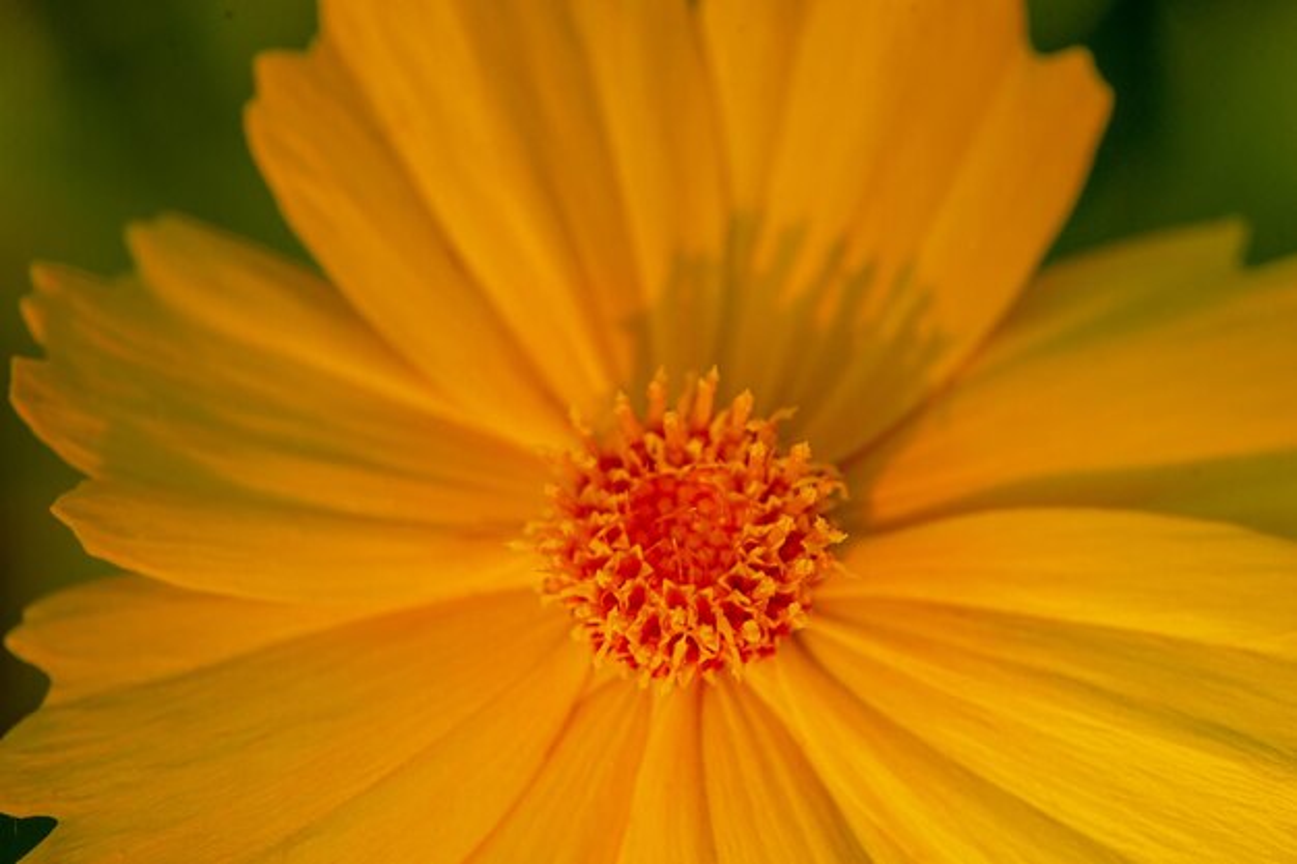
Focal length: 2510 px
<question>Can you tell how far the bright yellow petal at pixel (262, 436) is from the camera?
(A) 12.9 centimeters (B) 9.0 centimeters (C) 18.5 centimeters (D) 26.6 centimeters</question>
<answer>B</answer>
